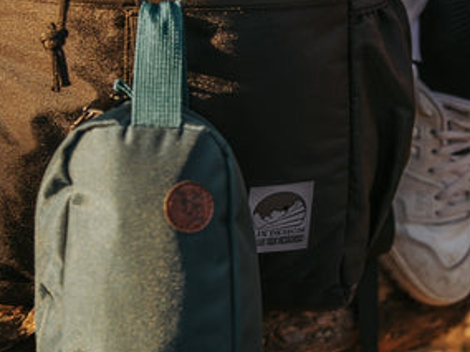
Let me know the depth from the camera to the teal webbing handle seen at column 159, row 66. 64.1cm
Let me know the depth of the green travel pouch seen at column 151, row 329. 62.0cm
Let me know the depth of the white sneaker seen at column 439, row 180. 85.4cm
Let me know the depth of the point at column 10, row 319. 74.3cm
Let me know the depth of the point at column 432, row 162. 84.7cm
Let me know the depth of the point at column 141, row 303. 61.9cm
